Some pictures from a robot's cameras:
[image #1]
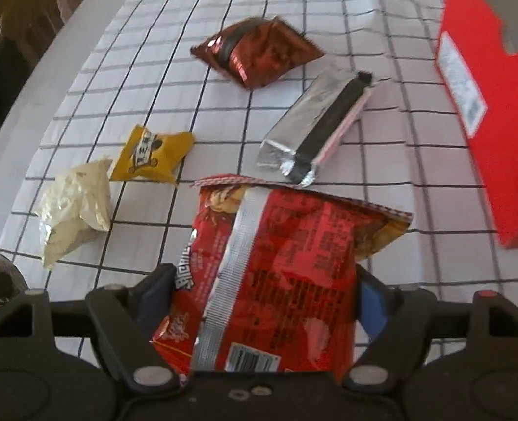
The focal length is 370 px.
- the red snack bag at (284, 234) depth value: 12.3 centimetres.
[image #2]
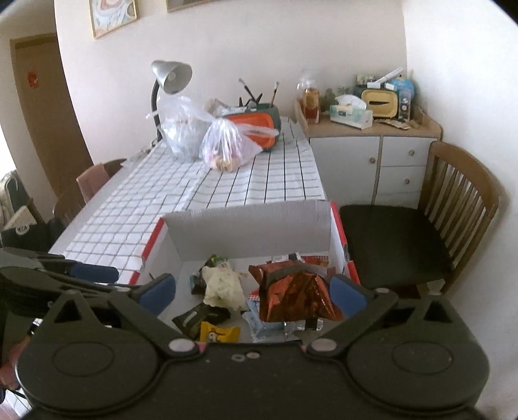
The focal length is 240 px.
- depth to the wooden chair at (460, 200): 65.4 centimetres.
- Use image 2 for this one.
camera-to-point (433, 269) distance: 66.8 centimetres.
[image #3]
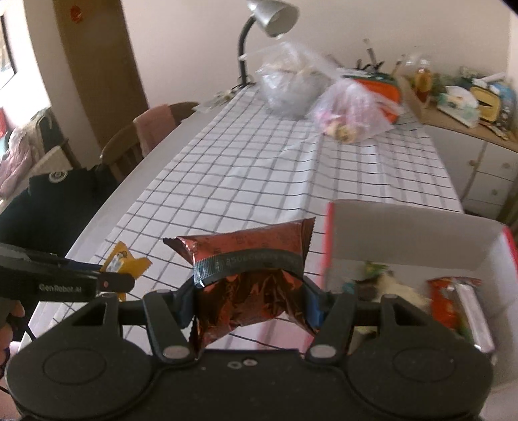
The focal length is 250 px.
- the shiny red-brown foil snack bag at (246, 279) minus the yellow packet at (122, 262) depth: -10.4 centimetres.
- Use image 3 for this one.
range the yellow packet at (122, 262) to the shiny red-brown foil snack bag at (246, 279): 16.8 centimetres.
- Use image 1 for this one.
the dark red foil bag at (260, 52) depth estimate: 28.8 centimetres.
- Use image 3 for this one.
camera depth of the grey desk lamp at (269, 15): 57.1 centimetres.
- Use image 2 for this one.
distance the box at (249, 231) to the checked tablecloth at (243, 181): 28.7 centimetres.
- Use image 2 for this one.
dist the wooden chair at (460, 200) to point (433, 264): 26.2 centimetres.
